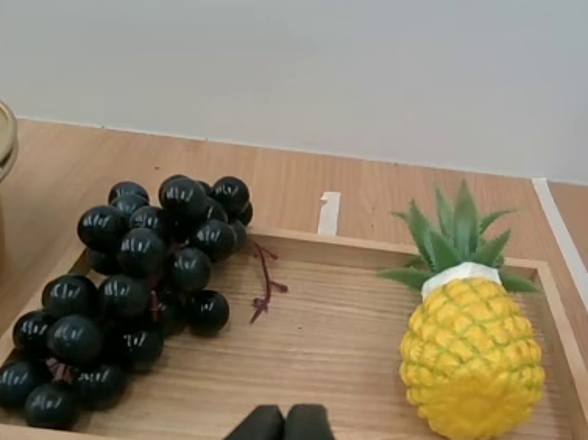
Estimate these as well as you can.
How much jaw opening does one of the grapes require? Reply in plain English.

Approximately 20 mm.

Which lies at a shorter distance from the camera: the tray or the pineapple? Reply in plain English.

The pineapple, by the look of it.

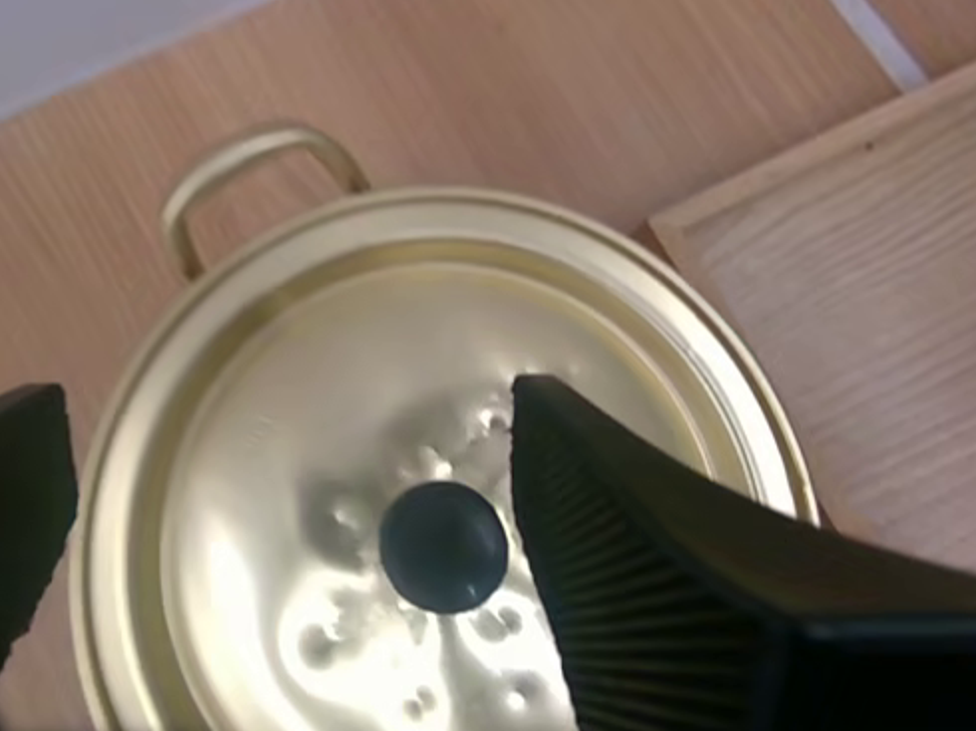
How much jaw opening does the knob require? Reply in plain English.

Approximately 26 mm.

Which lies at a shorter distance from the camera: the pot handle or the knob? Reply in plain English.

The knob, by the look of it.

